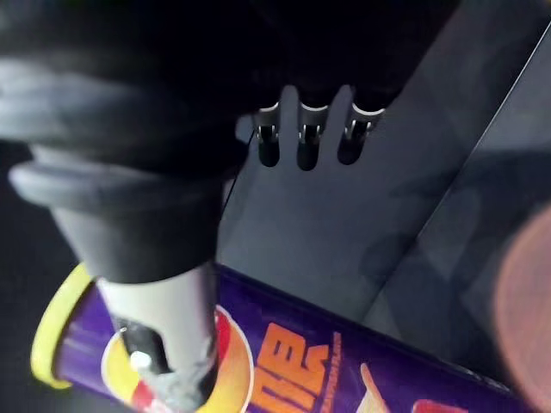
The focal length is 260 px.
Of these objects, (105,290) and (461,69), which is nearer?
(105,290)

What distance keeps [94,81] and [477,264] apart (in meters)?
0.278

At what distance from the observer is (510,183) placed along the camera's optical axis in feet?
0.718

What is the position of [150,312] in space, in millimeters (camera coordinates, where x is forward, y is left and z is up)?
(64, 29, -24)

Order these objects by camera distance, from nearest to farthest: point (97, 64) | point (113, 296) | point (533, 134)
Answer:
1. point (97, 64)
2. point (113, 296)
3. point (533, 134)

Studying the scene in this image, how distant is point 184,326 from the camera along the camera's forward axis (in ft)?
0.227

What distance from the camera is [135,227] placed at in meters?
0.053

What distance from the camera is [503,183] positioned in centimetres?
22.6

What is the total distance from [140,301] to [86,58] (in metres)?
0.051

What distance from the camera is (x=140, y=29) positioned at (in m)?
0.036

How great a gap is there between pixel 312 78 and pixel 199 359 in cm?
8.4

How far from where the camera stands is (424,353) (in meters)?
0.118

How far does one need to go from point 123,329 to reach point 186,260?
26 millimetres

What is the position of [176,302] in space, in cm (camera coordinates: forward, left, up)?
(6.5, 2.3, -2.1)

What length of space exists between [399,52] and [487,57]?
0.968 ft

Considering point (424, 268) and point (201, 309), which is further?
point (424, 268)

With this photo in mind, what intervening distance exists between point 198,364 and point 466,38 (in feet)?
1.184

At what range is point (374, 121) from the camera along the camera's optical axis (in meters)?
0.132

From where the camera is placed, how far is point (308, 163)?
17.9cm

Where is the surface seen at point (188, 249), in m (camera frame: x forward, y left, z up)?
(0.061, 0.019, -0.008)

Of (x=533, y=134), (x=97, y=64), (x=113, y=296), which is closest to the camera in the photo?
(x=97, y=64)

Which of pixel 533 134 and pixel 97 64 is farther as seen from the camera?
pixel 533 134

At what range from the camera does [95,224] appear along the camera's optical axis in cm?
5.2
